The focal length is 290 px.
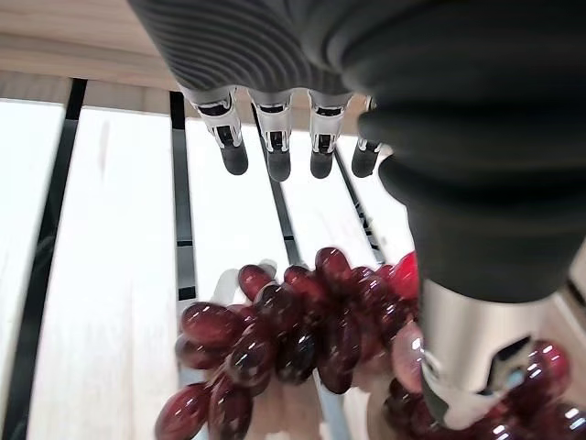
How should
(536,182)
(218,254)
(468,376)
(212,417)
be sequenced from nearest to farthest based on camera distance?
(536,182)
(468,376)
(212,417)
(218,254)

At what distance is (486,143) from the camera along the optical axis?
4.2cm

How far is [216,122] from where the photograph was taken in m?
0.125

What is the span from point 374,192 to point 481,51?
250 mm

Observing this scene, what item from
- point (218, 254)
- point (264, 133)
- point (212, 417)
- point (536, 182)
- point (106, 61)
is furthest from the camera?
point (106, 61)

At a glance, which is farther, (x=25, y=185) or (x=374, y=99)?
(x=25, y=185)

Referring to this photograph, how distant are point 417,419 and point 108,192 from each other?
21.6 cm

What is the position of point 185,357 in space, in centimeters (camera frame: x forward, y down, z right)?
(13.0, 5.3, -5.1)

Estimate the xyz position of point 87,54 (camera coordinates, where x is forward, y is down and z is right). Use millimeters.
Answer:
(229, -148, -169)

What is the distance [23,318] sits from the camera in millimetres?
138

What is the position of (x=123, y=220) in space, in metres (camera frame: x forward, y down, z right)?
(0.180, -0.011, -0.109)

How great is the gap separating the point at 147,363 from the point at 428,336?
0.134 meters

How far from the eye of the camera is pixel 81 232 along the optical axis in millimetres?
168

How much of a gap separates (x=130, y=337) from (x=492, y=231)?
162 millimetres

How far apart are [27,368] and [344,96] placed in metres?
0.178

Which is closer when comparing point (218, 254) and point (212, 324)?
point (212, 324)

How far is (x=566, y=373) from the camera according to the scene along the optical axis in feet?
0.422

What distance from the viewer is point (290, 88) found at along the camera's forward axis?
0.276 feet

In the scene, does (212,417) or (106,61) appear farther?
(106,61)

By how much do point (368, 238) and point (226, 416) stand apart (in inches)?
6.89

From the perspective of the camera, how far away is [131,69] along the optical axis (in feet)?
0.793

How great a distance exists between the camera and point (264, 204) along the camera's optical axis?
0.227 m

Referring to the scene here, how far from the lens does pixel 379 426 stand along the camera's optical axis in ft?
0.500
